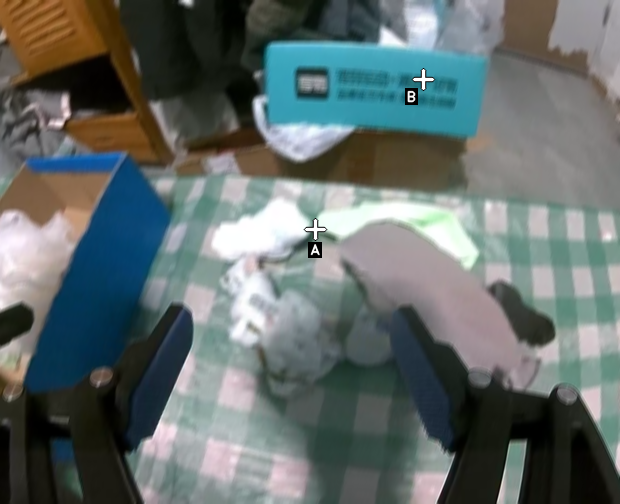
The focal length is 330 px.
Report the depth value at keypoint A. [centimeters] About 35 centimeters
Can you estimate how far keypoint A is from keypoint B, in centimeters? About 29 centimeters
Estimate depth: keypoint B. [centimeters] About 42 centimeters
